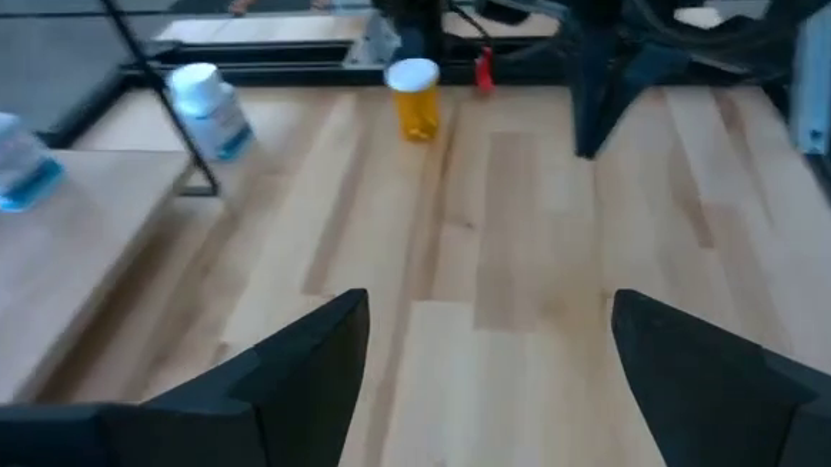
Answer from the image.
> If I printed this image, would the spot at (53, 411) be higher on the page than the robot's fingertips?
No.
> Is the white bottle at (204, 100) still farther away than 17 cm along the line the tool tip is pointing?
yes
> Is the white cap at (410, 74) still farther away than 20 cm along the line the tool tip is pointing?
yes
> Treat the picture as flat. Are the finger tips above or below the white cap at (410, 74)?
In the picture, the finger tips are below the white cap at (410, 74).
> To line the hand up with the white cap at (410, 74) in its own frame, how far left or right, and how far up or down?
You'd move 4.8 cm to the left and 4.3 cm up.
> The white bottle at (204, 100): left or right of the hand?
Left, judging by the image.
